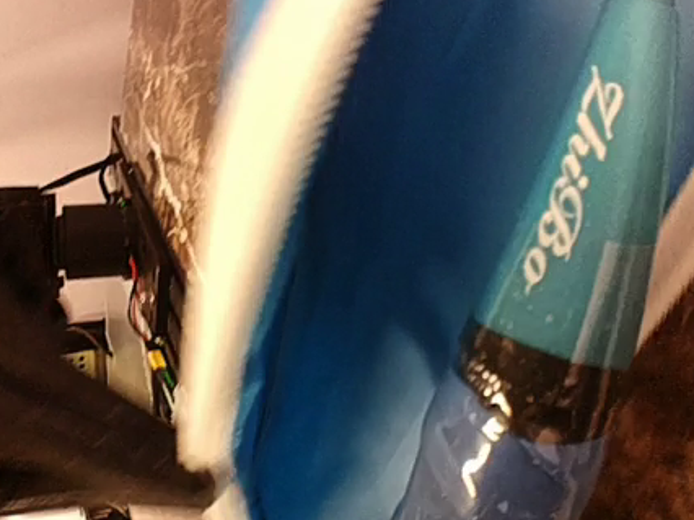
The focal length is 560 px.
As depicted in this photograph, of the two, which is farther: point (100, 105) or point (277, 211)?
point (100, 105)

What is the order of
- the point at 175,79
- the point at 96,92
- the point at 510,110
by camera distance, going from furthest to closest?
the point at 96,92 → the point at 175,79 → the point at 510,110

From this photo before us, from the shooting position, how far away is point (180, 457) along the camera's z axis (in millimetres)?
98

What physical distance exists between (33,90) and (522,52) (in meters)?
0.575

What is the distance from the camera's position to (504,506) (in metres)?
0.063

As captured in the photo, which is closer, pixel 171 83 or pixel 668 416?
pixel 668 416

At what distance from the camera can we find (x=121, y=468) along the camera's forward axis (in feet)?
0.304

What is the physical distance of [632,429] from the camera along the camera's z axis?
90 mm

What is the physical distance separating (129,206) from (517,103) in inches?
15.11

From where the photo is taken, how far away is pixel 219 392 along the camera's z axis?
0.082m

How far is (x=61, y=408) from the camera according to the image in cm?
9.3

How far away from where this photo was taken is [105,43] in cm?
52.8

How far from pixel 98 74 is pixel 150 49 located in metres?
0.173

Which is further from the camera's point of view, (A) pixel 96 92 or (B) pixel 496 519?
(A) pixel 96 92

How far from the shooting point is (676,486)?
0.081 metres

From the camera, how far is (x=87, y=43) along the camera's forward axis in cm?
51.8

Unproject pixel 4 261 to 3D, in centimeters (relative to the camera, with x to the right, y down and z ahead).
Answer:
(-9.8, -0.1, 14.0)

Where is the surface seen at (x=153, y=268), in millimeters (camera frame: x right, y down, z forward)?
(-136, 5, 379)

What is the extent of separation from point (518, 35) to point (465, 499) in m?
0.089

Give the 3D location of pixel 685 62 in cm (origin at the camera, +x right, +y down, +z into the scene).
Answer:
(5.6, -3.4, 7.8)

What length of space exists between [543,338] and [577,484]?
0.068 feet

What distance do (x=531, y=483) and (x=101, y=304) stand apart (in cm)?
71.5

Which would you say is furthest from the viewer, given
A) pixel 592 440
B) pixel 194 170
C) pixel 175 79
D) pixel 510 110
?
pixel 175 79
